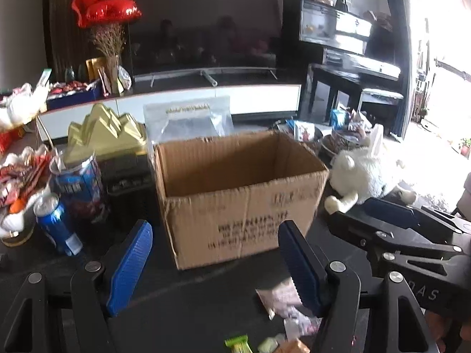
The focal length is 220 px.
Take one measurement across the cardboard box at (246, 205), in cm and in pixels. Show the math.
Real size ~ 20.3 cm
Edges: (235, 135), (254, 253)
Size in the image = sqrt((254 - 235)**2 + (253 - 135)**2) = 120 px
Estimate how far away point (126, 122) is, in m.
0.454
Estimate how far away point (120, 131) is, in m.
0.446
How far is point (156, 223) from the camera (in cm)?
40.1
